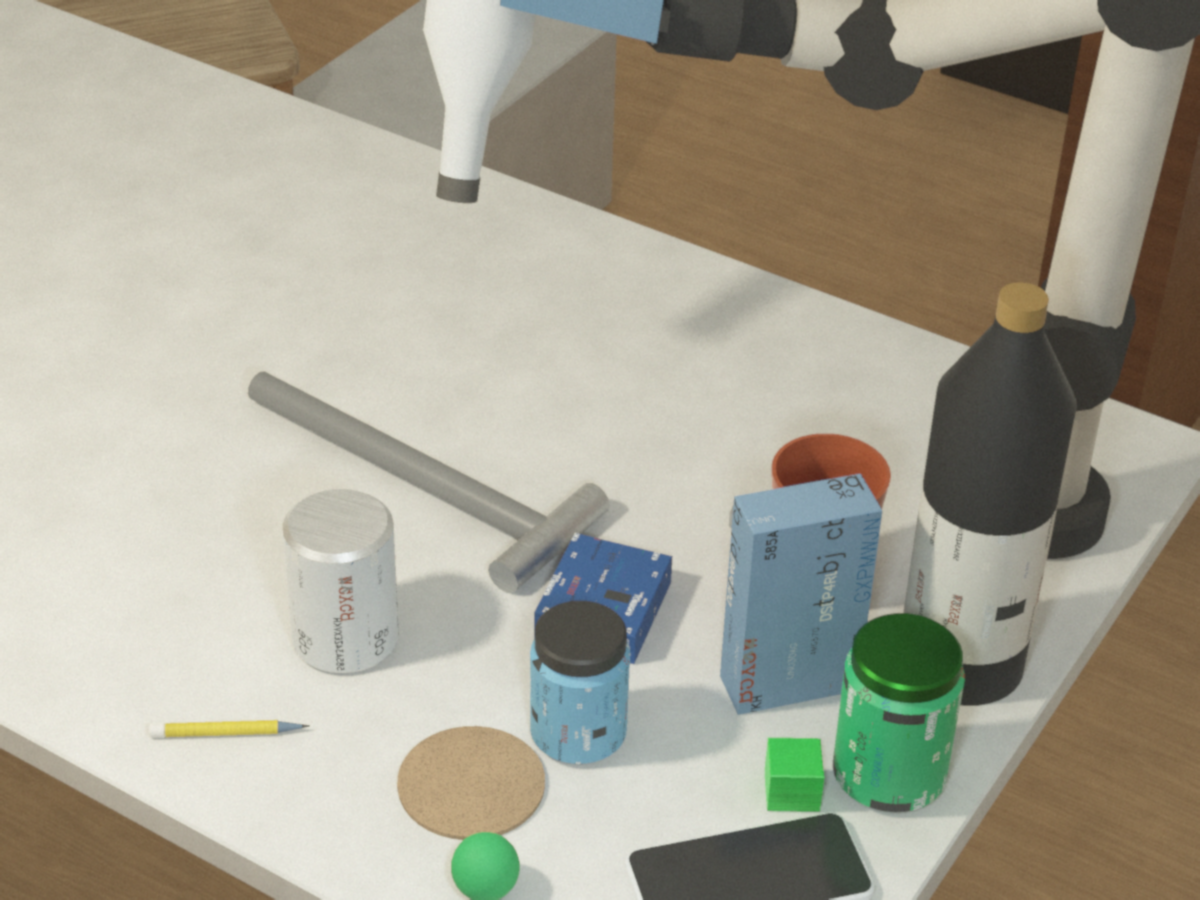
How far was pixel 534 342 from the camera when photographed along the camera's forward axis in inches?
73.11

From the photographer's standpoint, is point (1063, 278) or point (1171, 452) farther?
point (1171, 452)

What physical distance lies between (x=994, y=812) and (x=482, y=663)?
4.222ft

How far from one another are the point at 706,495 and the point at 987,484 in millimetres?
330

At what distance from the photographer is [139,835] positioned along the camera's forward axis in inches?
104.03

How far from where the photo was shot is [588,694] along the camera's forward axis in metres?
1.453

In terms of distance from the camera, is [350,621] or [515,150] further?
[515,150]

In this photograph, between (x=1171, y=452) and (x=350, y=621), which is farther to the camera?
(x=1171, y=452)

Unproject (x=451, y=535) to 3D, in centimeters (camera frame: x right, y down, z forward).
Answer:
(-10.9, 6.3, 167.3)

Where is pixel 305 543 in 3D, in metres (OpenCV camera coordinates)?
(-0.194, 0.062, 1.498)

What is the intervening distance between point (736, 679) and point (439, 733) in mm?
202

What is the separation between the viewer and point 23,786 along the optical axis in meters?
2.696

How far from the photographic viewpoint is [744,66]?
4.038 metres

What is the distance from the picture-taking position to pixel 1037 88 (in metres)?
3.937

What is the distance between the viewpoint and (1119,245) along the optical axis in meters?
1.510

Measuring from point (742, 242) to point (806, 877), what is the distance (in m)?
2.272

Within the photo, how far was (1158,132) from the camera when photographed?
145.7 centimetres

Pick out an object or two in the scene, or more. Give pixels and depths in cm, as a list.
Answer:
- phone (756, 864): 142.8 cm
- pen (221, 728): 150.7 cm
